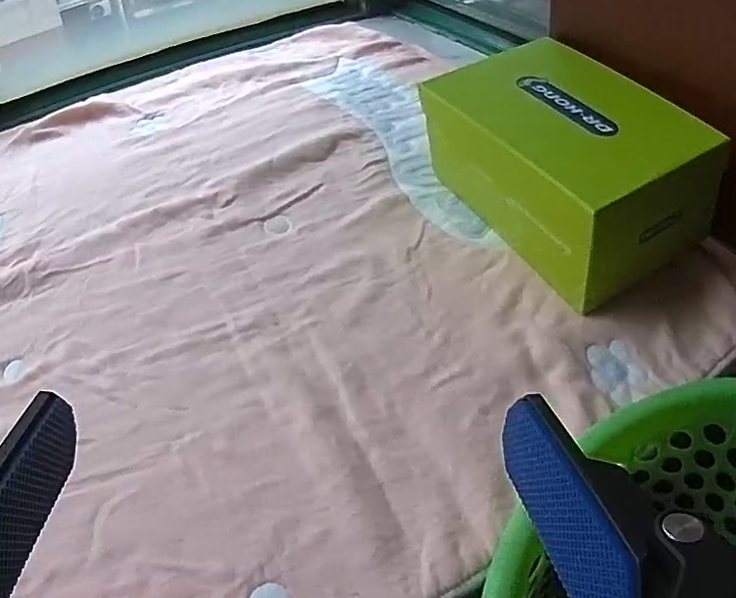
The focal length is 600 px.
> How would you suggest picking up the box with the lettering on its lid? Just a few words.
Support it from underneath, keeping it level.
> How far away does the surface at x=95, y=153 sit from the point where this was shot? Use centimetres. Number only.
60.2
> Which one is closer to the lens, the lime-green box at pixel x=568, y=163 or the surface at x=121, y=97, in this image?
lime-green box at pixel x=568, y=163
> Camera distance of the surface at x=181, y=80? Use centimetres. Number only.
73.0
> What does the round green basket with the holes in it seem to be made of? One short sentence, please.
It seems to be made of plastic.
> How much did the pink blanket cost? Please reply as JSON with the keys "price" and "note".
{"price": null, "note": "The photo doesn't show what the blanket cost, so I can't tell."}
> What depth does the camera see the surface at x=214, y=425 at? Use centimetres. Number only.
34.3
